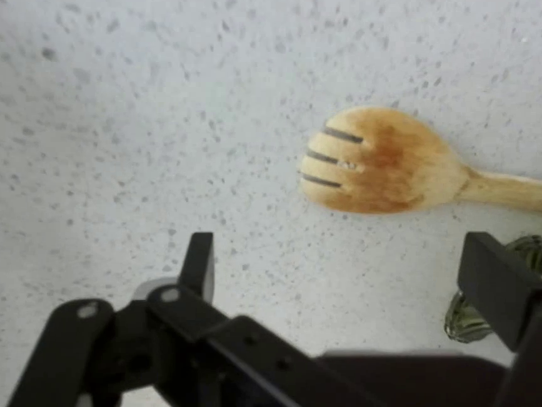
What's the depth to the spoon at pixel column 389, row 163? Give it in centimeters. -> approximately 24.0 centimeters
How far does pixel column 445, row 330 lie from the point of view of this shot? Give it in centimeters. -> approximately 39.5 centimeters
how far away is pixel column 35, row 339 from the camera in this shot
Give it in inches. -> approximately 7.9 inches
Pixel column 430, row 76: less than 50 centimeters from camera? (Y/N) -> Y
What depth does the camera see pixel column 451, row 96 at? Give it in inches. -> approximately 9.6 inches
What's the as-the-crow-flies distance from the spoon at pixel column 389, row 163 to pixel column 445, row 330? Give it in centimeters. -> approximately 21.8 centimeters
